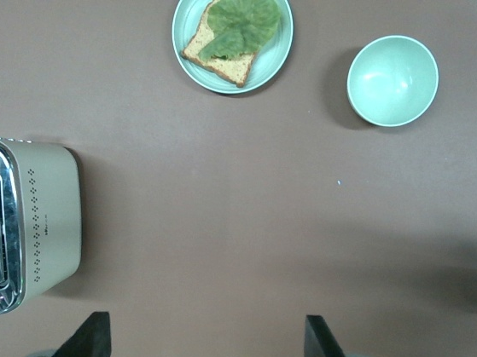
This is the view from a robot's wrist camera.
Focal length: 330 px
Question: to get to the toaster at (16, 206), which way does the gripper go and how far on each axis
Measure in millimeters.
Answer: 277 mm left / 40 mm up / 284 mm forward

